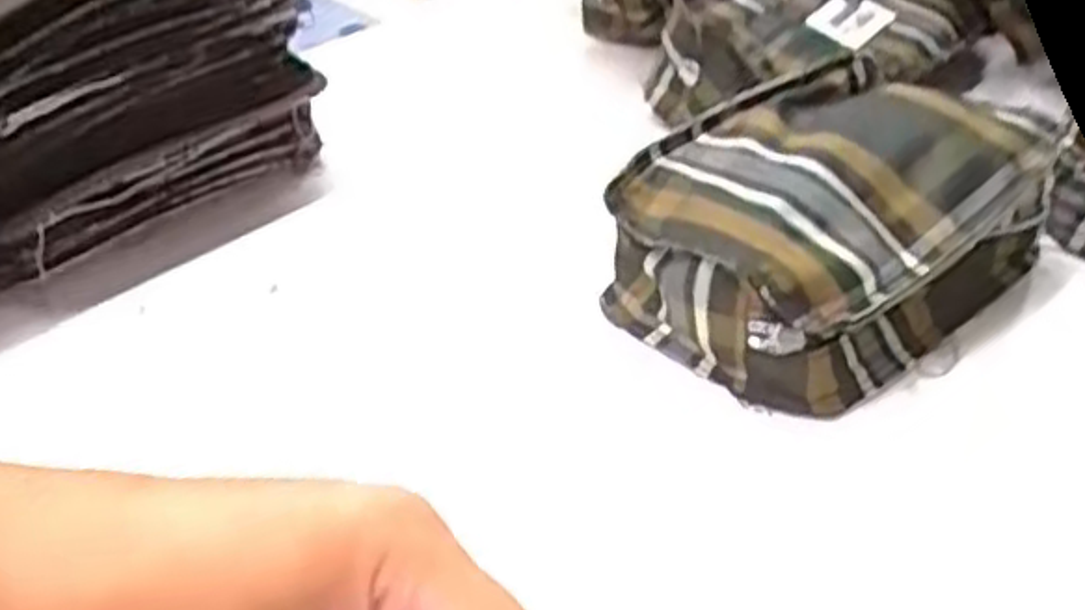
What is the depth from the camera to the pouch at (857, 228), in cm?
46.4
